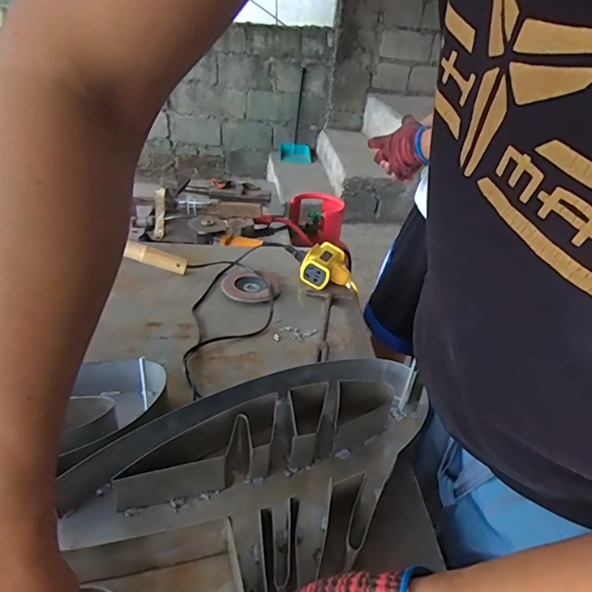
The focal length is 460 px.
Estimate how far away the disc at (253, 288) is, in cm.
76.9
